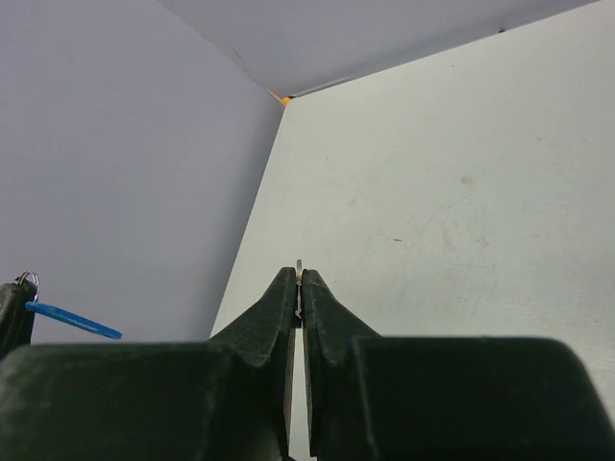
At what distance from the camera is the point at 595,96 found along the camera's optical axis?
0.461 meters

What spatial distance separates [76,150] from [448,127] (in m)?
0.626

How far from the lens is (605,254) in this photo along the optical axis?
1.286 ft

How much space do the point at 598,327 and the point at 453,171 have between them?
269 mm

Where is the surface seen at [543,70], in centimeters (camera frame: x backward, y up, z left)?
(-52.0, 22.1, -33.1)

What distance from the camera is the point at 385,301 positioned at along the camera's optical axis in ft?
1.794

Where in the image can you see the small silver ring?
(31, 278)

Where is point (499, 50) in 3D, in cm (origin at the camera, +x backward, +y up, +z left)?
(-58.5, 28.0, -30.3)

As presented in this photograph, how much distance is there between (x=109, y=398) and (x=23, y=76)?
2.496 ft

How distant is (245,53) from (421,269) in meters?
0.627

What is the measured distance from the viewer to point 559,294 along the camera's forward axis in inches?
15.97

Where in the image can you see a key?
(299,269)

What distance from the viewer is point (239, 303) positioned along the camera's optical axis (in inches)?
30.25

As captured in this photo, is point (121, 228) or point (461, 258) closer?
point (461, 258)

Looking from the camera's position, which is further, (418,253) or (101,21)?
(101,21)

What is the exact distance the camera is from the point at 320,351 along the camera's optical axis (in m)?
0.070

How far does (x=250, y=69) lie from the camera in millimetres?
896

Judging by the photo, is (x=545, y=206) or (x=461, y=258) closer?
(x=545, y=206)

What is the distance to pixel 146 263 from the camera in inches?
29.31
